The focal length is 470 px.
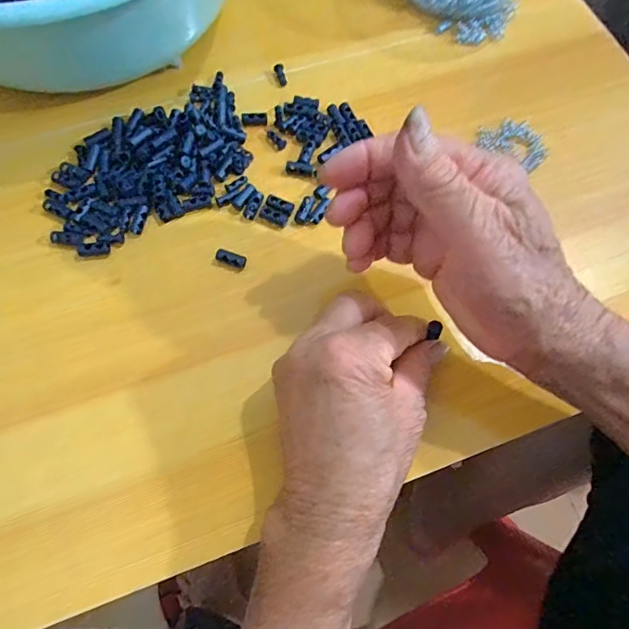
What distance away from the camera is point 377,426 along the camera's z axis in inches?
8.03

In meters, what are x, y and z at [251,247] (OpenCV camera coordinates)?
(-0.040, -0.042, 0.296)

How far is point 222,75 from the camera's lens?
346 mm

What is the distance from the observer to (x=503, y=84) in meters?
0.36

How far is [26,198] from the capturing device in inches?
12.05

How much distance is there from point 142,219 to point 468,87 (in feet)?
0.84

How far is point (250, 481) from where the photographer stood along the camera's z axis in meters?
0.25

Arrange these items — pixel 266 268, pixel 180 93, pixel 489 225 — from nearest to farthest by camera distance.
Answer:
pixel 489 225
pixel 266 268
pixel 180 93

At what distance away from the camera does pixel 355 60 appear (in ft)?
1.17

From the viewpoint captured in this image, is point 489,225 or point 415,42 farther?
point 415,42

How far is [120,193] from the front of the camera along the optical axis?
30.1cm

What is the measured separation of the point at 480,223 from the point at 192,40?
291mm

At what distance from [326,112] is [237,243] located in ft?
0.40

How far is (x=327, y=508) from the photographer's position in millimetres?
199

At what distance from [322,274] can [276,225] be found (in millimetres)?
45

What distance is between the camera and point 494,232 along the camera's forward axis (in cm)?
18.7

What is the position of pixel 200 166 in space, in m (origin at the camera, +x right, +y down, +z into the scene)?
(-0.076, -0.098, 0.311)

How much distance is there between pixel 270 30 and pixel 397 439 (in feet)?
1.07

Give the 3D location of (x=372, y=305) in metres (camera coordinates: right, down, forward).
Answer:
(0.031, -0.005, 0.250)

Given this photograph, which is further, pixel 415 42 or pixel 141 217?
pixel 415 42

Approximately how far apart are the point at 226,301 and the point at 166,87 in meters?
0.17

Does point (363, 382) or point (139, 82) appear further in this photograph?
point (139, 82)

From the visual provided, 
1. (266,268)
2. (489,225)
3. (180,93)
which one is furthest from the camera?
(180,93)
